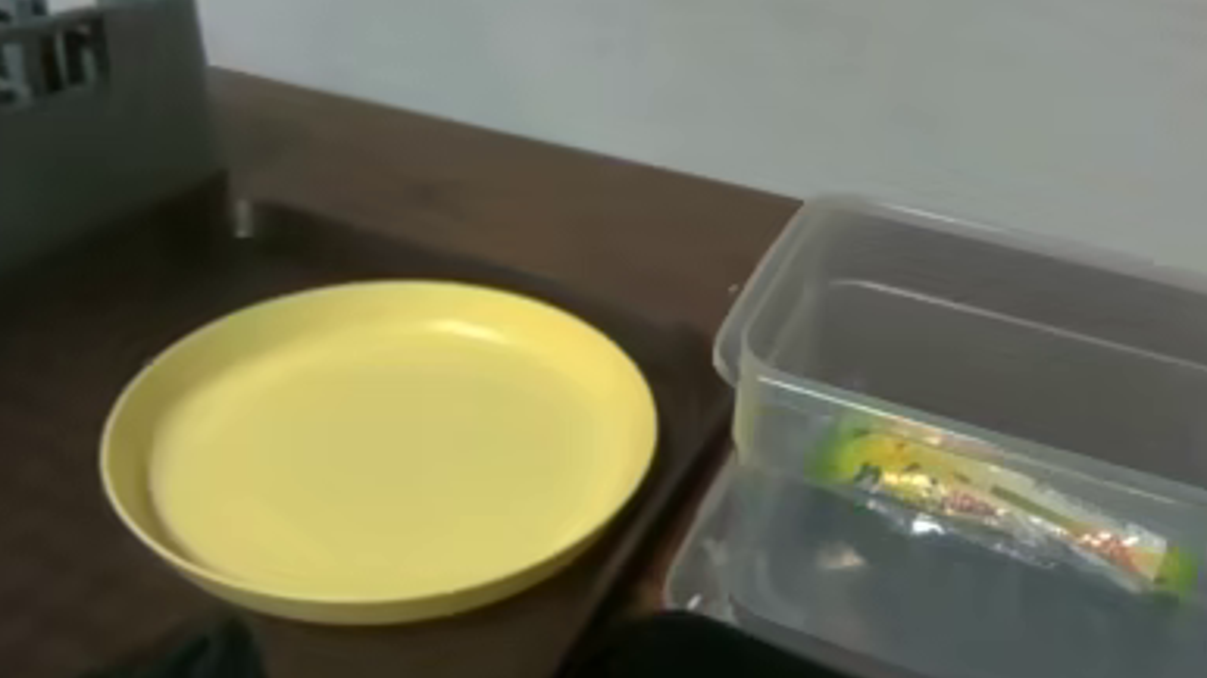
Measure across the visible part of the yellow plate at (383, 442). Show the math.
Real size ≈ 18.1 cm
Edges: (104, 472), (653, 433)
Size in pixels = sqrt((653 - 104)^2 + (472 - 433)^2) = 550 px
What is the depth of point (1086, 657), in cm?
32.0
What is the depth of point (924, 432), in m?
0.33
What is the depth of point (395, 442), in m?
0.38
